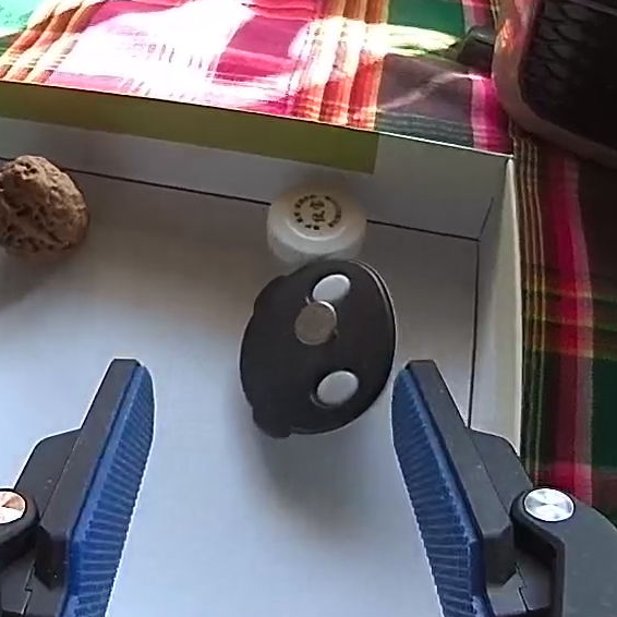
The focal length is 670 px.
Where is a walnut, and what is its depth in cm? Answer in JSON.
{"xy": [38, 213], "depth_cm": 17.8}
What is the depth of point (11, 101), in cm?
20.3
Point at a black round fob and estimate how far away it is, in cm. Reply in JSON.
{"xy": [316, 346], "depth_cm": 15.2}
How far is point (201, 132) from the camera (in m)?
0.194
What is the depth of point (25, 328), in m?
0.177
